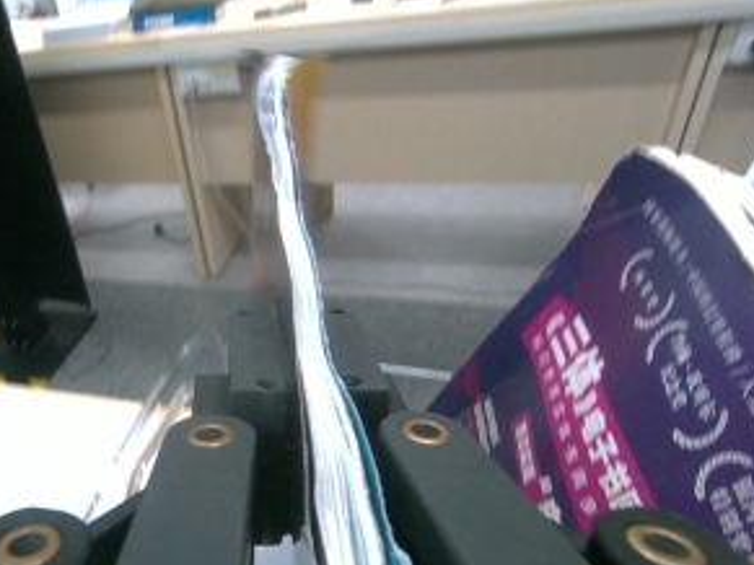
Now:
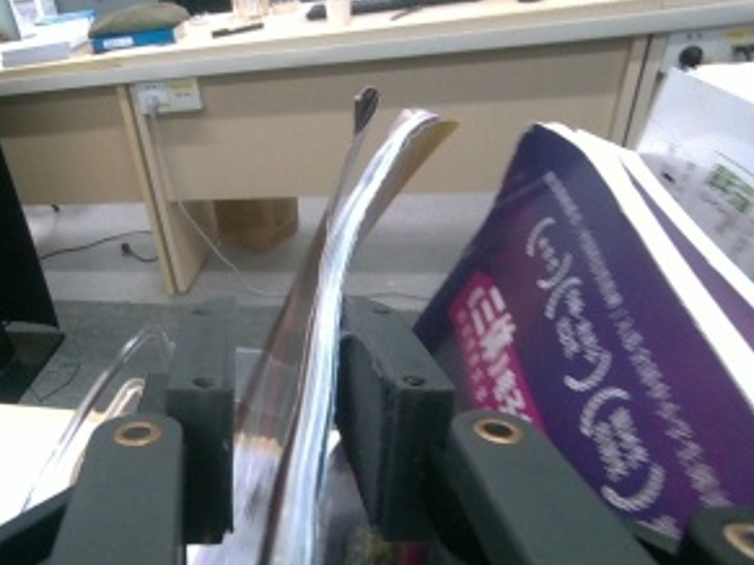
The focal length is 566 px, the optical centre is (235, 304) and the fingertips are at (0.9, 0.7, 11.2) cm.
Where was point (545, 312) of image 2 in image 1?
[644, 354]
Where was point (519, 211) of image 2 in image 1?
[611, 239]
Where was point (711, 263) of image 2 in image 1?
out of view
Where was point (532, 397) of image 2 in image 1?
[628, 446]
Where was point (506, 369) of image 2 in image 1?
[595, 408]
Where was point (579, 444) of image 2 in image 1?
[693, 509]
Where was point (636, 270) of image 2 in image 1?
out of view
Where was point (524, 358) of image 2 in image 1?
[617, 401]
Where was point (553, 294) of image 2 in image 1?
[654, 335]
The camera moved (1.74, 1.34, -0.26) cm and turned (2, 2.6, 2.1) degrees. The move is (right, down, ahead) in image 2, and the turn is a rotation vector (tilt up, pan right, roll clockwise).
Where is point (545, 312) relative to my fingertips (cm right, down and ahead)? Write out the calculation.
Match in image 1: (644, 354)
Lens distortion: small
Corrected for the turn = (644, 354) rotated by (-2, -2.6, -2.1) degrees = (609, 358)
Parallax in x = 609 - 545 = 64 px
Pixels from centre = 609 - 235 = 374 px
Depth = (focal length × move right - pixels from centre × move ahead) / parallax = (566 × 1.74 - 374 × (-0.26)) / 64 = (984.84 - (-97.24)) / 64 = 1082.08 / 64 = 16.9 cm
Right of the camera = (x - centre x) × depth / focal length = (545 - 235) × 16.9 / 566 = 9.3 cm
Down from the camera = (y - centre y) × depth / focal length = (312 - 304) × 16.9 / 566 = 0.2 cm
From the fingertips = (right, down, depth) - fingertips = (9.3, 0.2, 16.9) - (0.9, 0.7, 11.2) = (8.4, -0.5, 5.7) cm
Is that point where the fingertips would close? no
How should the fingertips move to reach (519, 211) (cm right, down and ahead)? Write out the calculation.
Match in image 1: (611, 239)
Lens distortion: small
Corrected for the turn = (611, 239) rotated by (-2, -2.6, -2.1) degrees = (572, 248)
Parallax in x = 572 - 519 = 53 px
Pixels from centre = 572 - 235 = 337 px
Depth = (focal length × move right - pixels from centre × move ahead) / parallax = (566 × 1.74 - 337 × (-0.26)) / 53 = (984.84 - (-87.62)) / 53 = 1072.46 / 53 = 20.2 cm
Right of the camera = (x - centre x) × depth / focal length = (519 - 235) × 20.2 / 566 = 10.1 cm
Down from the camera = (y - centre y) × depth / focal length = (211 - 304) × 20.2 / 566 = -3.3 cm
From the fingertips = (right, down, depth) - fingertips = (10.1, -3.3, 20.2) - (0.9, 0.7, 11.2) = (9.2, -4.0, 9.0) cm
Is that point where the fingertips would close? no
